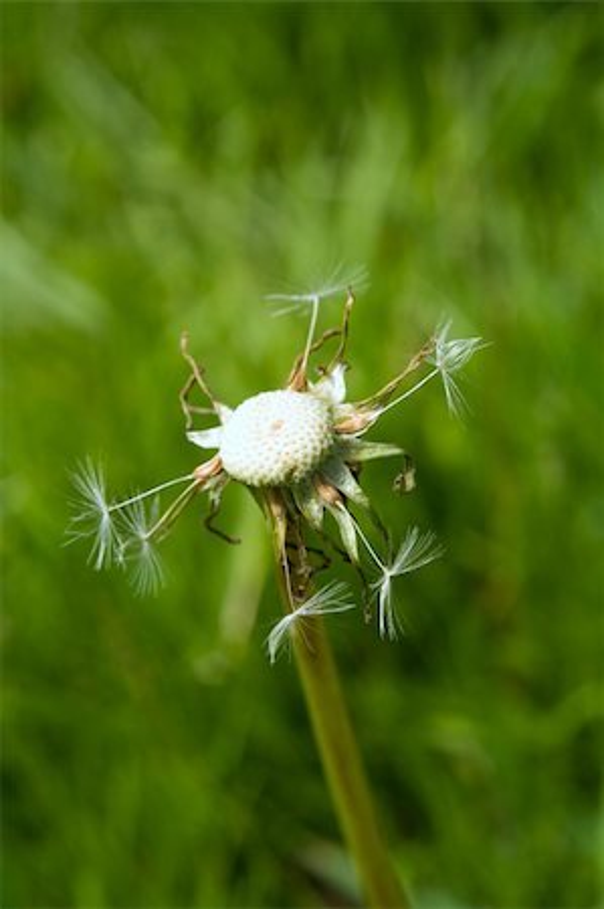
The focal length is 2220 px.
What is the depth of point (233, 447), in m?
0.190
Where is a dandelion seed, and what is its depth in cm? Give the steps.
Position in the image: (394, 568)
Edges: (380, 635), (417, 528)
Size in the image = sqrt((417 - 380)**2 + (635 - 528)**2) = 113 px
Actual size ~ 1.0 cm
Distance from the camera = focal length * actual size / size in the image = 2220 * 1.0 / 113 = 19.6 cm
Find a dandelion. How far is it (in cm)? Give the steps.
Position in the image: (285, 467)
Edges: (95, 564), (479, 346)
Size in the image = sqrt((479 - 95)**2 + (564 - 346)**2) = 442 px
Actual size ~ 3.8 cm
Distance from the camera = focal length * actual size / size in the image = 2220 * 3.8 / 442 = 19.1 cm
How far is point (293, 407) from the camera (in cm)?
19.3
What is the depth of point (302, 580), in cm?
19.4
